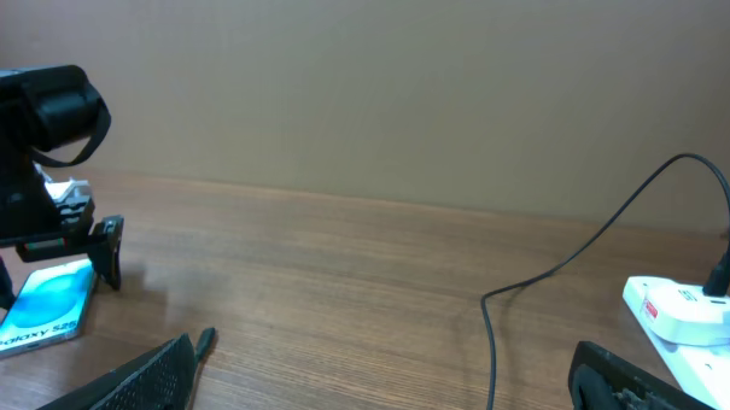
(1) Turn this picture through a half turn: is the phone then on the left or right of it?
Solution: right
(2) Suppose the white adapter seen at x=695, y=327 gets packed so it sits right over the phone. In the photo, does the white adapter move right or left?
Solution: left
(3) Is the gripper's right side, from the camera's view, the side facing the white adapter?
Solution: yes
